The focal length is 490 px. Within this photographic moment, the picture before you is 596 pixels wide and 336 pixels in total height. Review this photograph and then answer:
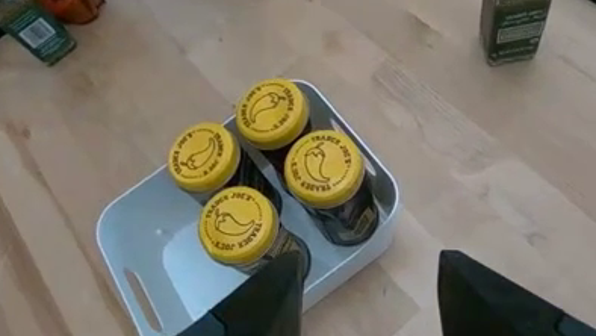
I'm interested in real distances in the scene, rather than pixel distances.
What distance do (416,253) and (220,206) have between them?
16.2cm

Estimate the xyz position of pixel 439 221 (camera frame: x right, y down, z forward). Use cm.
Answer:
(11.2, 4.3, 38.1)

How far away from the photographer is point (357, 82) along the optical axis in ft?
1.49

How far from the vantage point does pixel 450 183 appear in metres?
0.39

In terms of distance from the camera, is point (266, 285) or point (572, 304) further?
point (572, 304)

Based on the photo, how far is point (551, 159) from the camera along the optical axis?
0.38 metres

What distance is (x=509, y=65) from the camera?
0.42m

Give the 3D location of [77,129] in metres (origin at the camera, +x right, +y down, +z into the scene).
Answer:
(-0.226, -0.039, 0.517)

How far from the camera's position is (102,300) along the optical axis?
42.9 centimetres

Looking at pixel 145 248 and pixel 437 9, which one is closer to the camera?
pixel 145 248

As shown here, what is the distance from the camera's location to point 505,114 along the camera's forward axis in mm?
403

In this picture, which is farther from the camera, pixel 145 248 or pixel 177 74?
pixel 177 74

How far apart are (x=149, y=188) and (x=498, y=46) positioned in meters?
0.30

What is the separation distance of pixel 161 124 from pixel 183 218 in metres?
0.11

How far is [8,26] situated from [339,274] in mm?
418

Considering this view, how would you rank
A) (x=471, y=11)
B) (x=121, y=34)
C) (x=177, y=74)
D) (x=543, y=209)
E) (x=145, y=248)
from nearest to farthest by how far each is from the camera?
1. (x=543, y=209)
2. (x=145, y=248)
3. (x=471, y=11)
4. (x=177, y=74)
5. (x=121, y=34)

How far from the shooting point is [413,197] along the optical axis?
1.296 ft

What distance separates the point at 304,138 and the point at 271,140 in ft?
0.07

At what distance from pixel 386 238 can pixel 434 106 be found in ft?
0.45

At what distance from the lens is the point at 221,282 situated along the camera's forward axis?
405 millimetres

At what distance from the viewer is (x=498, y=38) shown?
39.2cm

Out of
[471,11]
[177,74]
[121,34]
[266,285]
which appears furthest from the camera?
[121,34]

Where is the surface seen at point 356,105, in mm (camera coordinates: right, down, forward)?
(53, -56, 445)
